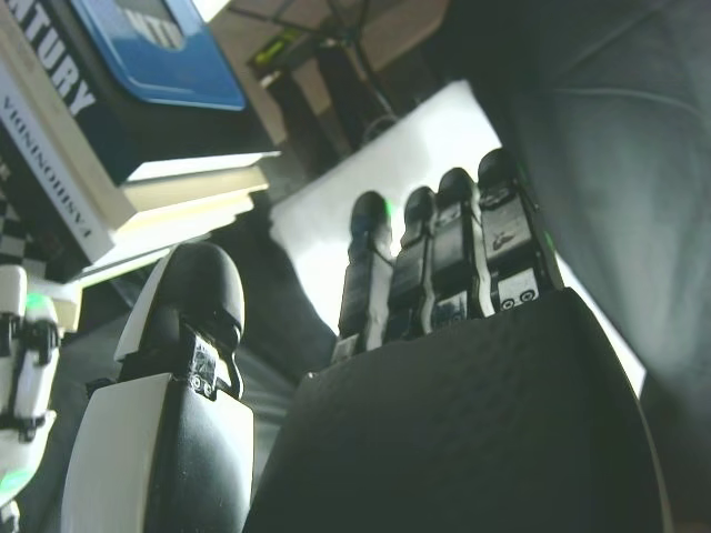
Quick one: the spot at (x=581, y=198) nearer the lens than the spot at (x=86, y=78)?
No.
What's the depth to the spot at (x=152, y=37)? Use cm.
31.0 cm.
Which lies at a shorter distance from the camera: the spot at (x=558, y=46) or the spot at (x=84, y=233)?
The spot at (x=84, y=233).
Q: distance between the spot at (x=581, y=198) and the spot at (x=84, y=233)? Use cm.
73.8 cm.
